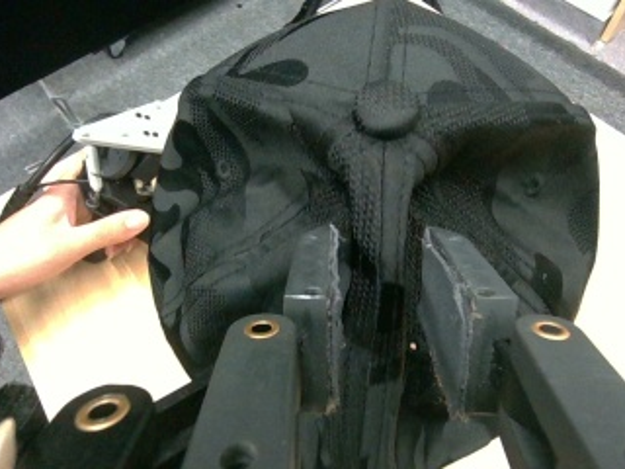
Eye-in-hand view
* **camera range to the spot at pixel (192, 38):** 154.4 cm.
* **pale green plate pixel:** Not visible.
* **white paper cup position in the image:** Not in frame.
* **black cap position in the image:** (379, 176)
